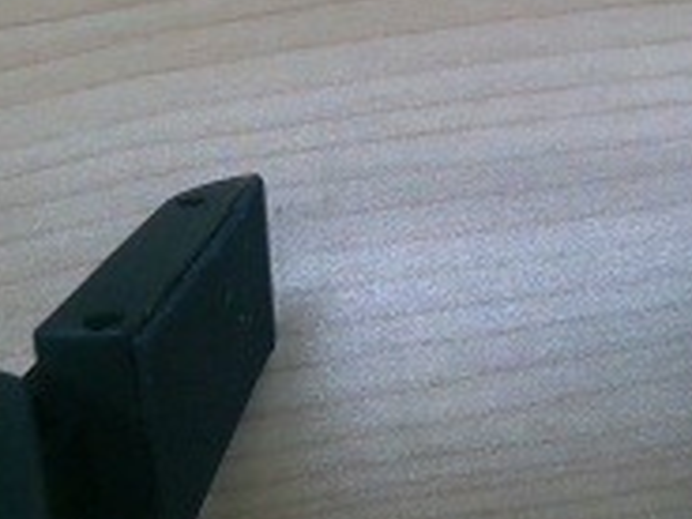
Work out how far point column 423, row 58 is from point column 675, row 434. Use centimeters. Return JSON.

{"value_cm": 7}

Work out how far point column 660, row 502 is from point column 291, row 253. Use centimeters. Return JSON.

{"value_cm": 6}

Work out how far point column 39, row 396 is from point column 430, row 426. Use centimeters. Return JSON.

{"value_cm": 5}

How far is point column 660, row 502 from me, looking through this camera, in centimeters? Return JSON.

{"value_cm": 10}

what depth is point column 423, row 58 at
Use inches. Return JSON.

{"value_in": 5}

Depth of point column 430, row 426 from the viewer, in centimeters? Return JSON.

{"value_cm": 11}

